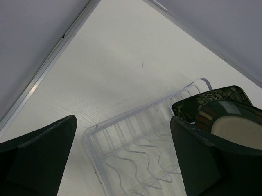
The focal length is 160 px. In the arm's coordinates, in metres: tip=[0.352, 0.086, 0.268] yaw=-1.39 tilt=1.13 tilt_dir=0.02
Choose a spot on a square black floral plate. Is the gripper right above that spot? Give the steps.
Square black floral plate: pixel (203, 101)
Going straight down, the gripper lands at: (93, 129)
Gap right in the picture ≈ 0.209 m
Gap up in the picture ≈ 0.057 m
Picture right, in the arm's axes = (cos(yaw), sin(yaw)) = (cos(-1.39), sin(-1.39)) = (0.180, -0.984)
Picture up, in the arm's axes = (-sin(yaw), cos(yaw)) = (0.984, 0.180)
Move = gap right · picture right + gap up · picture up = 0.209 · (0.180, -0.984) + 0.057 · (0.984, 0.180) = (0.094, -0.195) m
Goal = tip + move = (0.352, 0.086) + (0.094, -0.195) = (0.446, -0.109) m
Length of the move = √(0.094² + (-0.195)²) = 0.216 m
Lined up (within 0.02 m)? 0.216 ≥ 0.02, so no
